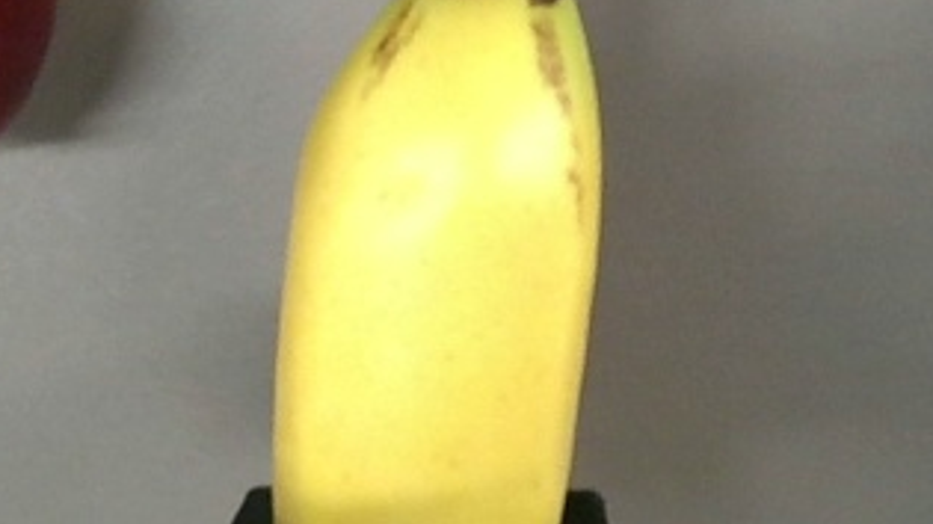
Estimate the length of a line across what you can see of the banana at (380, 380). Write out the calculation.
Real size ≈ 3.5 cm
Endpoints: (275, 370), (576, 400)
Apparent size = √((576 − 275)² + (400 − 370)²) = 302 px
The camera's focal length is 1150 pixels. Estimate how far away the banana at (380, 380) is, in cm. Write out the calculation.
Distance from the camera = focal length × real size ÷ apparent size = 1150 × 3.5 ÷ 302 = 13.3 cm
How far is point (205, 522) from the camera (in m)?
0.228
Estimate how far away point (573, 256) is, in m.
0.130
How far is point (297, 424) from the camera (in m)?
0.132
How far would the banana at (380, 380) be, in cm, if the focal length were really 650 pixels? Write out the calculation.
Distance from the camera = focal length × real size ÷ apparent size = 650 × 3.5 ÷ 302 = 7.5 cm
